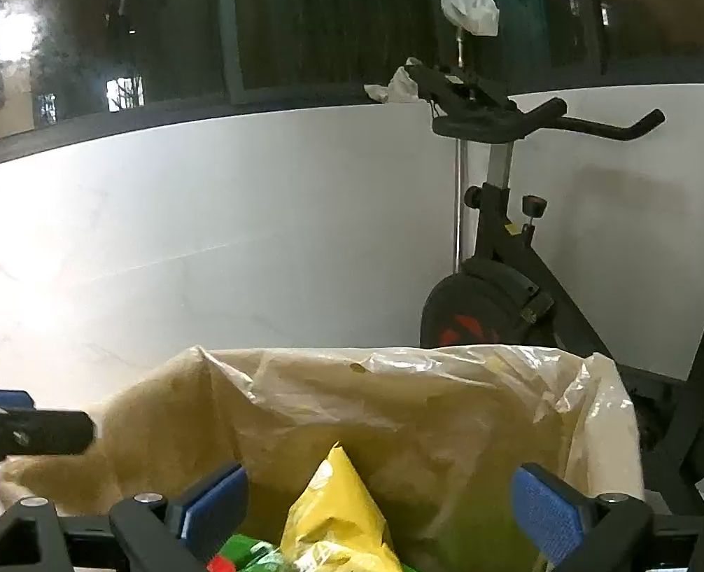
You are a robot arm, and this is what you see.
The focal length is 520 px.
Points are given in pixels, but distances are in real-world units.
The point at (124, 131) lies at a distance from the point at (67, 150) of about 168 mm.
Looking through the camera, the point at (23, 74) is about 1029 mm away.
The direct distance between the point at (557, 171) and the point at (532, 494) works out to 1312 mm.
The vector from the point at (23, 74) to the point at (593, 559) has a length of 1405 mm.
The point at (557, 171) lies at roughly 1271 mm from the camera.
Of the two, the point at (124, 131) and the point at (593, 559), the one nearest the camera is the point at (593, 559).
From the viewpoint of this photo, the point at (134, 388) is 312 mm away.
The point at (532, 494) has a depth from the camera of 107 mm.
